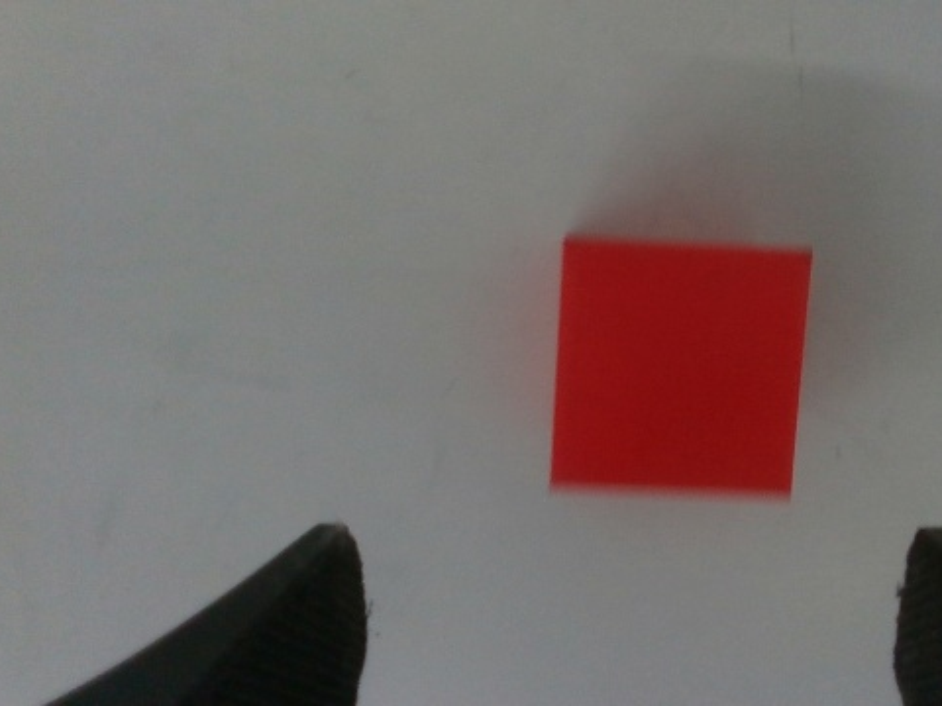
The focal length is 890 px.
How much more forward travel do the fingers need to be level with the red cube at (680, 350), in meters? 0.060
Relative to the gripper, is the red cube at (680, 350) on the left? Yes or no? No
